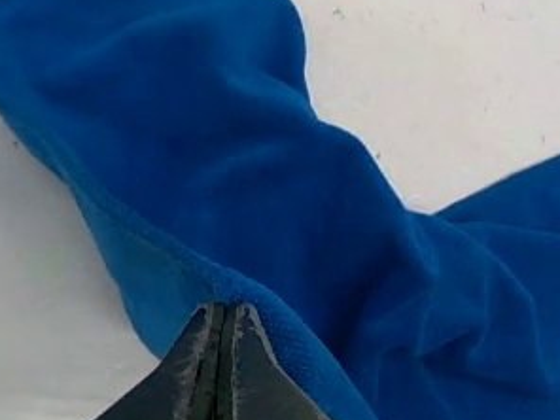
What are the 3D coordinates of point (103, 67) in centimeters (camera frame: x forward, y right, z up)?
(27.9, -6.8, 5.4)

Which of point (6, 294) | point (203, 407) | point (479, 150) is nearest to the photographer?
point (203, 407)

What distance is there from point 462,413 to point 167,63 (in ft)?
0.671

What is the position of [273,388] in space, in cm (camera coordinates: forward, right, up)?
(9.9, -0.1, -2.4)

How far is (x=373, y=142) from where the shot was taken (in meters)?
0.347

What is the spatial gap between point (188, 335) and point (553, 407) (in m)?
0.292

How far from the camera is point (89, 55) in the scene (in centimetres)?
28.0

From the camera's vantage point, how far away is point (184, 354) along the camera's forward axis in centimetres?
11.3

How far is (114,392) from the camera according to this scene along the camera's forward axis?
292 mm

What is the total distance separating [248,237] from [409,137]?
108 mm

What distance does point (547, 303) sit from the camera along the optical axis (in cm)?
36.6

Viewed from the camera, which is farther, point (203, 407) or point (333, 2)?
point (333, 2)

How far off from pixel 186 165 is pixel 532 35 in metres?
0.214

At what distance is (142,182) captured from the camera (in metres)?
0.282

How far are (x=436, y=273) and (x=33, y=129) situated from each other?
0.535 feet

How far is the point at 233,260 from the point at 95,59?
94 mm

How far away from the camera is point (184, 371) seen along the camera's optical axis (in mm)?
106

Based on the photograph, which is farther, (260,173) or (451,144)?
(451,144)

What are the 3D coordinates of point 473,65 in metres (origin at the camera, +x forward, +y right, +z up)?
(0.374, 0.098, 0.074)

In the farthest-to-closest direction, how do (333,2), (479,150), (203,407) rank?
(479,150) → (333,2) → (203,407)

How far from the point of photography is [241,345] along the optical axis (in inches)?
4.66

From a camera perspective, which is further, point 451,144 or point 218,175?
point 451,144

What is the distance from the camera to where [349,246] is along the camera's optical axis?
294mm
